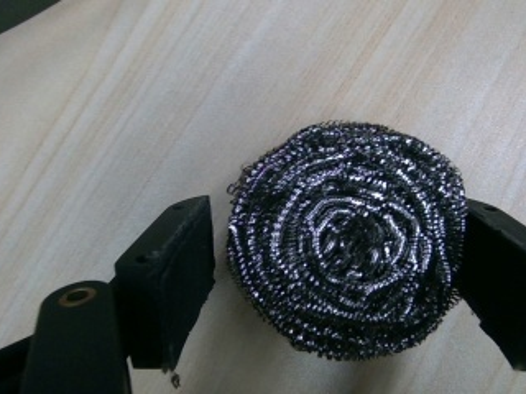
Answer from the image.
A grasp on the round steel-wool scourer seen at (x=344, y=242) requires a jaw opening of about 54 millimetres.
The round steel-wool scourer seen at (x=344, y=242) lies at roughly 78 millimetres from the camera.
